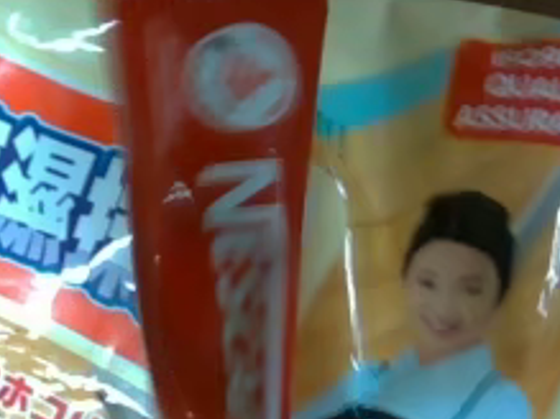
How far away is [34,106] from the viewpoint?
0.13 metres

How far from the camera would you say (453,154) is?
145 millimetres

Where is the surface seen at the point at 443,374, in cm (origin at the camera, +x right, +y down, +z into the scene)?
(2.5, 2.7, 14.0)

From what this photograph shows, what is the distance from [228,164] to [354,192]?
0.04 metres

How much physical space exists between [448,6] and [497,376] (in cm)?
6.1

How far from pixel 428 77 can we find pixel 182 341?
64 mm

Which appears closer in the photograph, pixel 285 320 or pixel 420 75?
pixel 285 320

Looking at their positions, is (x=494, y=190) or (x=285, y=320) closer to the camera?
(x=285, y=320)

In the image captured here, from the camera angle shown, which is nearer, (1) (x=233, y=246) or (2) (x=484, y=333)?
(1) (x=233, y=246)

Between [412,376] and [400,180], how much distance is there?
0.03 meters

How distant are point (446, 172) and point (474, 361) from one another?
0.03 m

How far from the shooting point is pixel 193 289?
11.1cm

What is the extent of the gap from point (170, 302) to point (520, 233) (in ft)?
0.20

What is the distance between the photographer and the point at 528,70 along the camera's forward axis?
14.7 centimetres

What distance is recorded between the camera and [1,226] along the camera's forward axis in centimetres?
13.7

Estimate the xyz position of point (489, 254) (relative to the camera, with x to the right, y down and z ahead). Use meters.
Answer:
(0.032, 0.008, 0.143)

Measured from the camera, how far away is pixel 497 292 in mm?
143

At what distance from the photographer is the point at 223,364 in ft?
0.37

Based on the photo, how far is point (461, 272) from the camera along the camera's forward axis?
0.467ft

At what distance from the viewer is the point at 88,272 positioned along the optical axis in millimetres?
140

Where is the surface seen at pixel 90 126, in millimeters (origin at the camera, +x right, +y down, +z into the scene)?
(-31, -14, 133)
